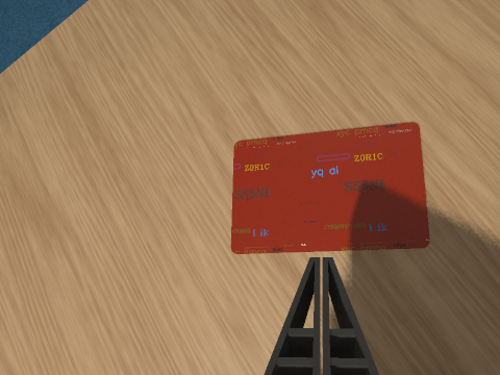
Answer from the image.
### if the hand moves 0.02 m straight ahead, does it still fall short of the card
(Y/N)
Y

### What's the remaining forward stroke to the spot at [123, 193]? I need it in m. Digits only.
0.068

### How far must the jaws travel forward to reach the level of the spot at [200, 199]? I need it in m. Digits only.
0.058

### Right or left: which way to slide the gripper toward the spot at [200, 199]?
left

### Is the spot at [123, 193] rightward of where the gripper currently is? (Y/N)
N

